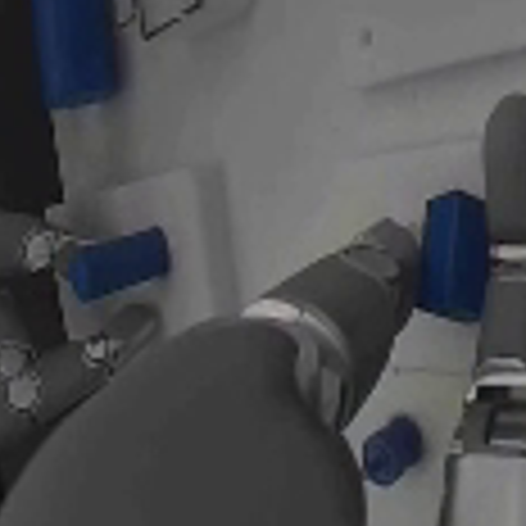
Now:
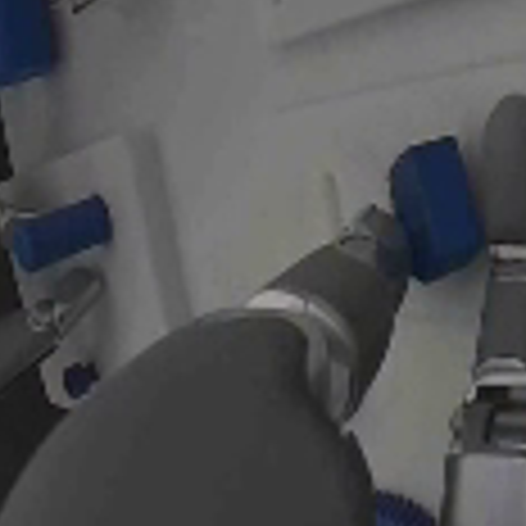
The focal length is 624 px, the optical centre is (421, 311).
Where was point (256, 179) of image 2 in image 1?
[331, 225]
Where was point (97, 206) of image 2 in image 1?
[156, 238]
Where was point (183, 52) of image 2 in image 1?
[258, 88]
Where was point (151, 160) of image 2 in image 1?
[217, 198]
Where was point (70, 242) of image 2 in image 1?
[127, 274]
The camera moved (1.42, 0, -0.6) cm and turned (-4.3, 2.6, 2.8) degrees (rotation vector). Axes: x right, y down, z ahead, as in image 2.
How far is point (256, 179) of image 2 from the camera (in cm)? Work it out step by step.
Match in image 1: (331, 225)
Lens distortion: too large to triangulate
Estimated depth: about 18.2 cm
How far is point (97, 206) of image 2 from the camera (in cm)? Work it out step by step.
Match in image 1: (156, 238)
Lens distortion: too large to triangulate
Estimated depth: about 21.0 cm
